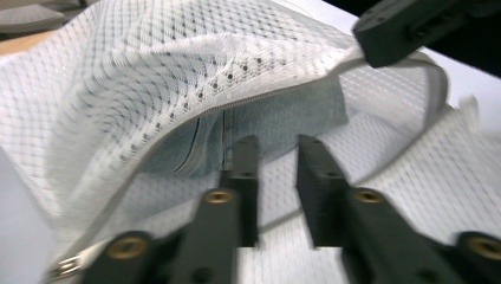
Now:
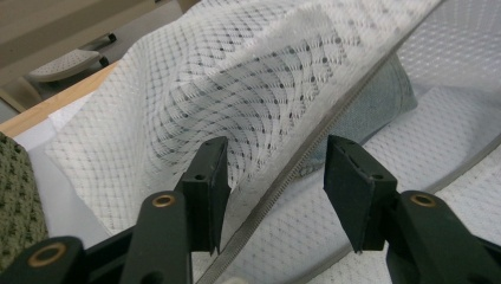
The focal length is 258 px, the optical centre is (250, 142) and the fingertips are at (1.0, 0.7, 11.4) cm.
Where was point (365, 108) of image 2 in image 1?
[302, 114]
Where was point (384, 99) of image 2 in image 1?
[319, 110]
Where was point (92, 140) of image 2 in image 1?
[27, 90]
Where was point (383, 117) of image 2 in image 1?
[316, 126]
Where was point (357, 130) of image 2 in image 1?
[292, 134]
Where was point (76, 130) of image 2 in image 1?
[9, 76]
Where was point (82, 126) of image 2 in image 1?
[17, 73]
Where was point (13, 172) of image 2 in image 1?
out of view
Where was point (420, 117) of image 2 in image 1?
[347, 133]
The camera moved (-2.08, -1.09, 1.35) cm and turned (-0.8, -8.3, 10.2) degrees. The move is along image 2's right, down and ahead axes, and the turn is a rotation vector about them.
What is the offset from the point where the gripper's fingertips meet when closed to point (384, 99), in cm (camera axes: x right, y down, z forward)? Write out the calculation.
Match in image 1: (319, 110)
Lens distortion: small
Without the rotation = (319, 110) rotated by (0.8, 8.3, -10.2) degrees = (353, 89)
Disparity in x = 353 − 384 = -31 px
Pixels from centre = 353 − 250 = 103 px
Depth = (focal length × move right − pixels from centre × move ahead) ÷ disparity = (258 × (-2.08) − 103 × 1.35) ÷ (-31) = (-536.64 − 139.05) ÷ (-31) = -675.69 ÷ (-31) = 21.8 cm
Right of the camera = (x − centre x) × depth ÷ focal length = (384 − 250) × 21.8 ÷ 258 = 11.3 cm
Down from the camera = (y − centre y) × depth ÷ focal length = (99 − 142) × 21.8 ÷ 258 = -3.6 cm
From the fingertips = (right, down, depth) − fingertips = (11.3, -3.6, 21.8) − (1.0, 0.7, 11.4) = (10.3, -4.3, 10.4) cm
Would the fingertips close on that exact spot? no
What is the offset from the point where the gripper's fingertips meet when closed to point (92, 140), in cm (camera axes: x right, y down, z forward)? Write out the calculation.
Match in image 1: (27, 90)
Lens distortion: small, but the point shifts too little to triangulate reliably
Estimated depth ≈ 16.8 cm
Right of the camera = (x − centre x) × depth ÷ focal length = (92 − 250) × 16.8 ÷ 258 = -10.3 cm
Down from the camera = (y − centre y) × depth ÷ focal length = (140 − 142) × 16.8 ÷ 258 = -0.1 cm
From the fingertips = (right, down, depth) − fingertips = (-10.3, -0.1, 16.8) − (1.0, 0.7, 11.4) = (-11.3, -0.8, 5.4) cm
Would the fingertips close on that exact spot? no
